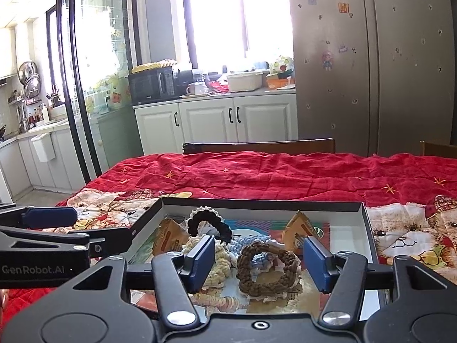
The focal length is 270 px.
the brown scrunchie seen at (248, 287) width (real): 0.064 m
the red bear-print quilt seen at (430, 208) z distance from camera: 0.367 m
true distance the brown scrunchie seen at (248, 287) to the red bear-print quilt seen at (430, 208): 0.317 m
